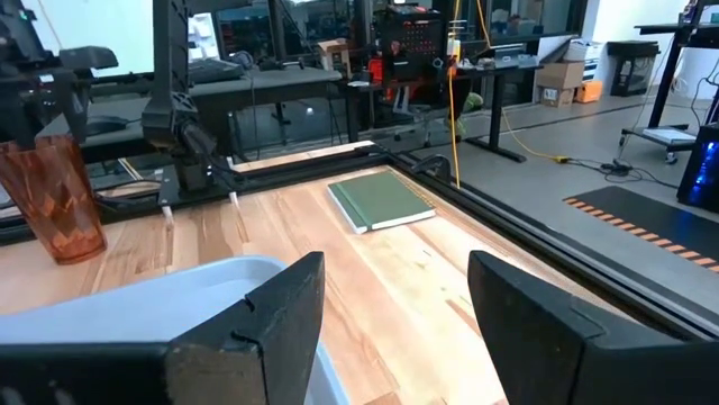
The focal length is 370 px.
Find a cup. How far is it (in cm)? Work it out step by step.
Location: (43, 174)
Edges: (35, 148), (69, 264)
Size in pixels = sqrt((69 - 35)**2 + (264 - 148)**2) = 121 px
Actual size ~ 15.5 cm
Depth = focal length * actual size / size in pixels = 370 * 15.5 / 121 = 47.4 cm
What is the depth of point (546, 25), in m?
4.817
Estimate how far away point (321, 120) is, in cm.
374.1
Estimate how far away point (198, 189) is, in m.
0.635
